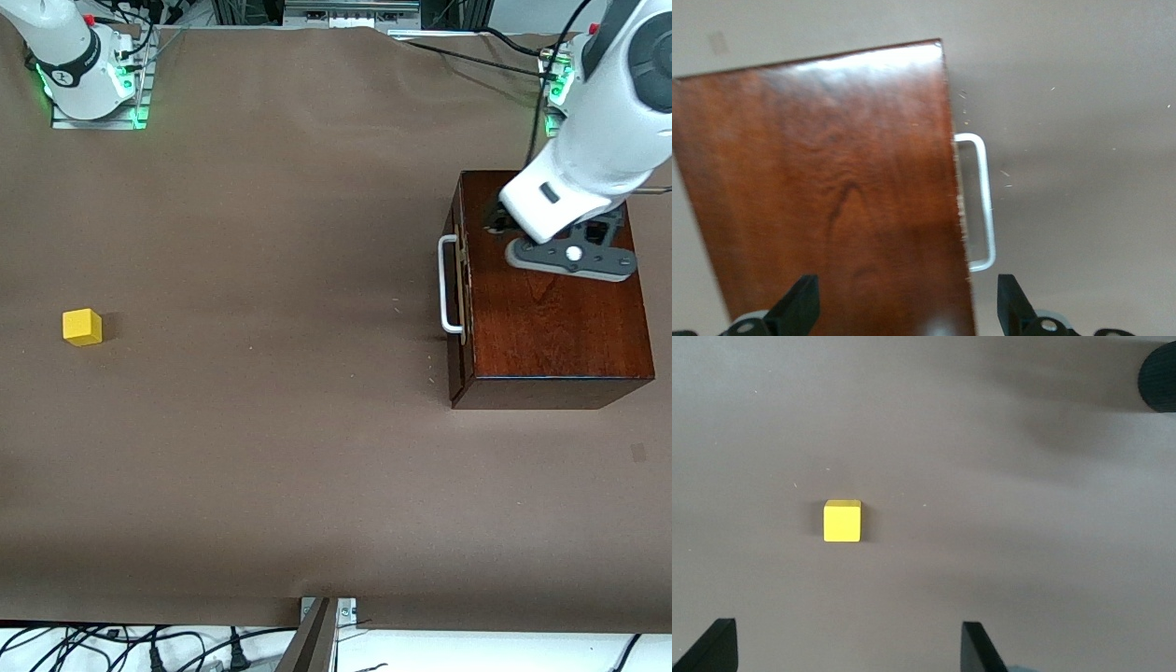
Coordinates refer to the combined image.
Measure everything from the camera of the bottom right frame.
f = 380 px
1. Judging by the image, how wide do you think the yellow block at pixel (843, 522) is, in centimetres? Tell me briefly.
Somewhere near 5.1 cm.
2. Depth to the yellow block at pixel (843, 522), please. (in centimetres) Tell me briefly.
52.2 cm.
